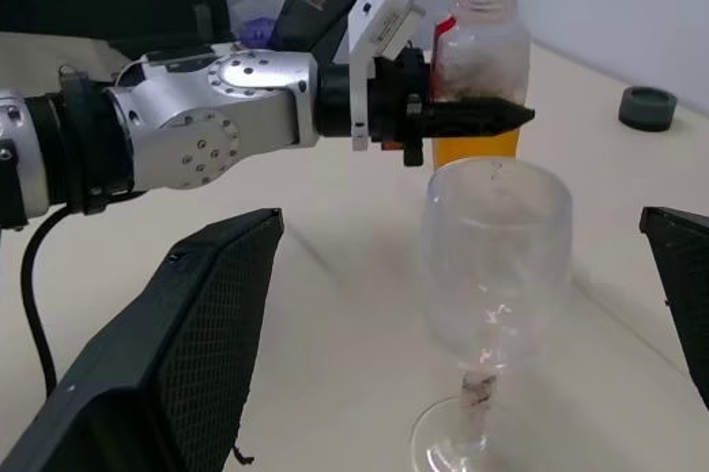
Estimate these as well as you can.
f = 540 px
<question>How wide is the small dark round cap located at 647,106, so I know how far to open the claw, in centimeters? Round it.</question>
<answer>Roughly 6 cm</answer>
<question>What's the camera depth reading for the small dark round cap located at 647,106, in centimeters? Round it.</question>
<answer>Roughly 64 cm</answer>
